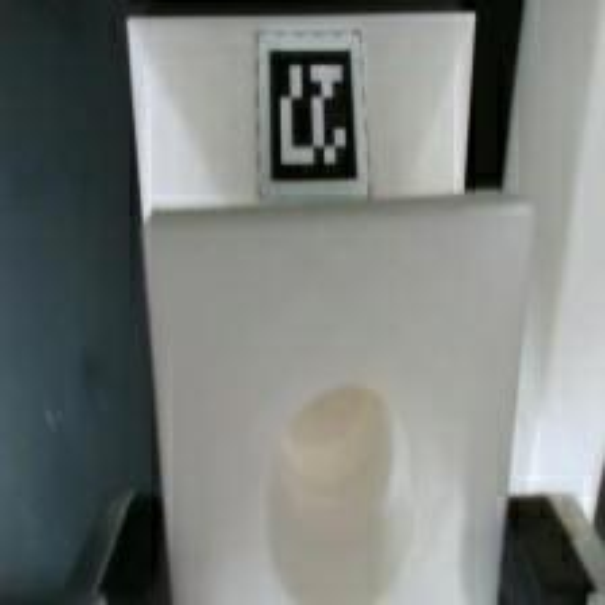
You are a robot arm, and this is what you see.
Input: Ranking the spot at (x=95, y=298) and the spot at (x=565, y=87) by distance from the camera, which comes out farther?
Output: spot at (x=95, y=298)
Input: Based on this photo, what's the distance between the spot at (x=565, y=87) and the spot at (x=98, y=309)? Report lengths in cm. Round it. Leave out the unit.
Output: 13
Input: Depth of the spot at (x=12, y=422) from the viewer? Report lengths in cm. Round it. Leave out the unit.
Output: 13
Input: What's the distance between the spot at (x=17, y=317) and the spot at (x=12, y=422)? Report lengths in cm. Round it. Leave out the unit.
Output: 2
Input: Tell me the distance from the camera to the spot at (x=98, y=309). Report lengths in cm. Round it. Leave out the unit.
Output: 12
